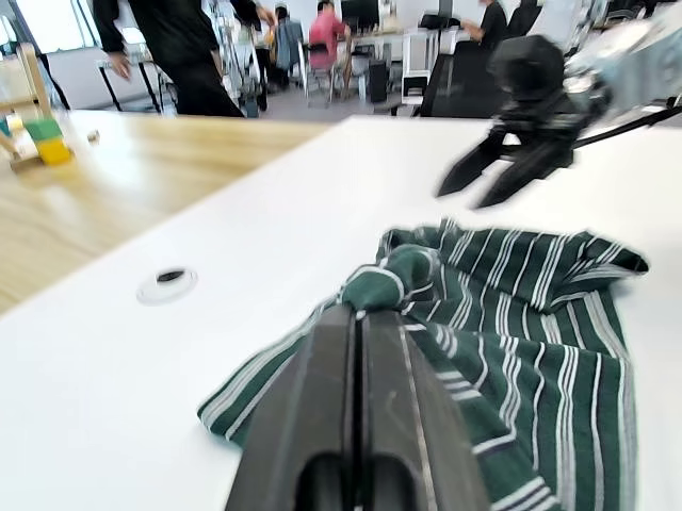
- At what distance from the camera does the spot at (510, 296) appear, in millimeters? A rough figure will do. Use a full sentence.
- Along the camera's viewing axis, the spot at (510, 296) is 261 millimetres out.
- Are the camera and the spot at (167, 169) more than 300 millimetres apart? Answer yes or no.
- yes
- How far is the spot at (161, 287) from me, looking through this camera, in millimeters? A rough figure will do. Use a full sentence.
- The spot at (161, 287) lies at roughly 310 millimetres from the camera.
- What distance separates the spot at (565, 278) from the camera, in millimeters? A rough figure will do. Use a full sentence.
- The spot at (565, 278) sits 256 millimetres from the camera.
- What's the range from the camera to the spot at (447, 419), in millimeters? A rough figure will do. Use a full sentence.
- The camera is separated from the spot at (447, 419) by 60 millimetres.
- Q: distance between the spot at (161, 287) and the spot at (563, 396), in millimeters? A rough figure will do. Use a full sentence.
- The distance separating the spot at (161, 287) and the spot at (563, 396) is roughly 334 millimetres.
